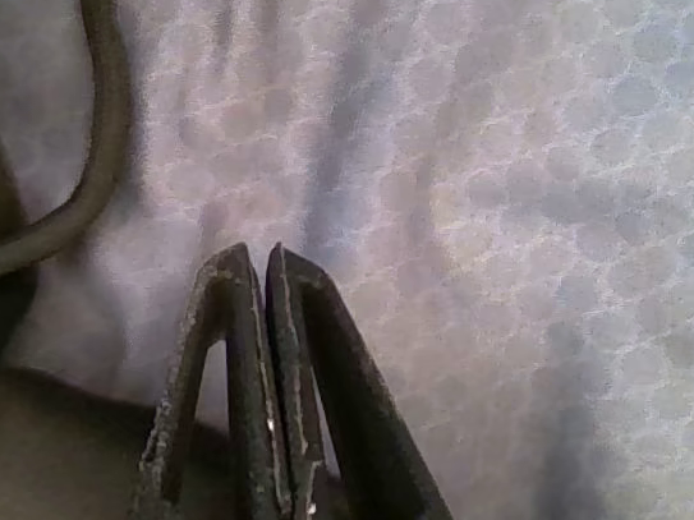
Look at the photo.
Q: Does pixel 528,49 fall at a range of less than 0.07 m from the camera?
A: No.
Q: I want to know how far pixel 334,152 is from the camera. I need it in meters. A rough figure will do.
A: 0.14
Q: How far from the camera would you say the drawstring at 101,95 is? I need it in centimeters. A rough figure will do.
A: 13
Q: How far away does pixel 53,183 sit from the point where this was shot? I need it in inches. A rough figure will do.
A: 5
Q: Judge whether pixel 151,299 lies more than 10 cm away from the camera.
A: Yes.
